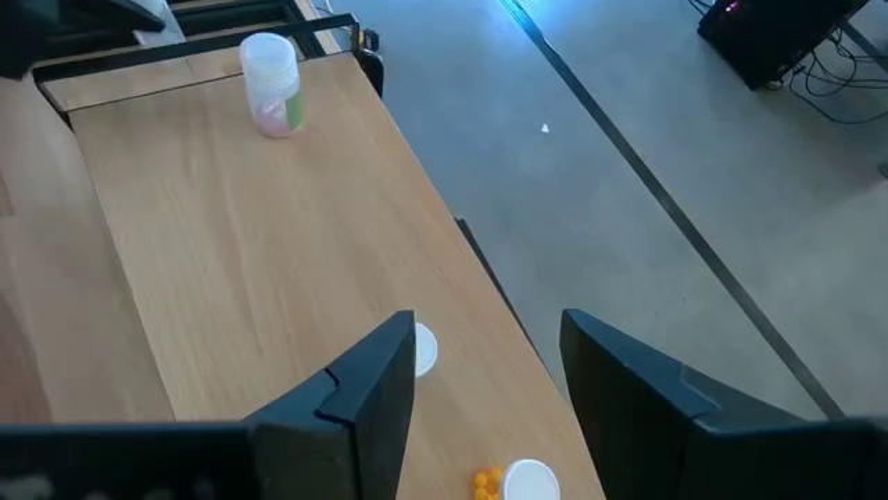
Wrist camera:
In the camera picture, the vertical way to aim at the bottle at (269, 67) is up.
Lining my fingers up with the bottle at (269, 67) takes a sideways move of 12 cm left.
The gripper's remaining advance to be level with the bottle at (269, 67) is 20 cm.
